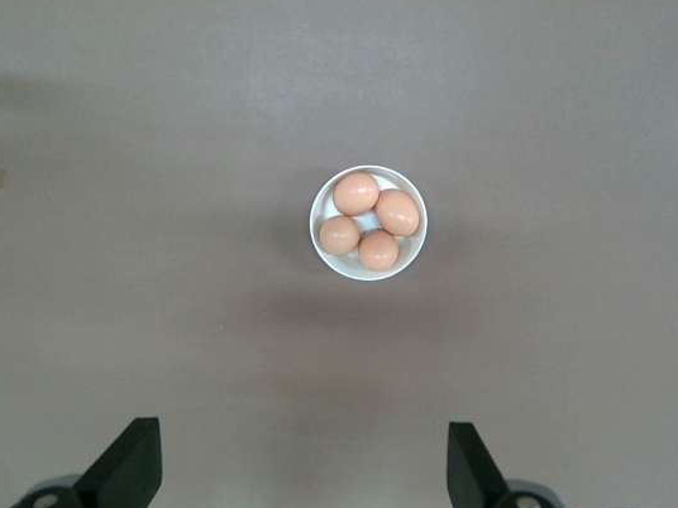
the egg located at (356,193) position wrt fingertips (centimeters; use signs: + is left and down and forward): -2.9, -8.1, +33.9
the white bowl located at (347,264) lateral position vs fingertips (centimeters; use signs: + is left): -2.1
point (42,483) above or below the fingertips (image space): below
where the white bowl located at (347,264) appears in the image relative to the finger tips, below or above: above
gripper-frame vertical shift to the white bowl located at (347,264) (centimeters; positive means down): -0.7
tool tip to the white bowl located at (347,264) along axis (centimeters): 35.4
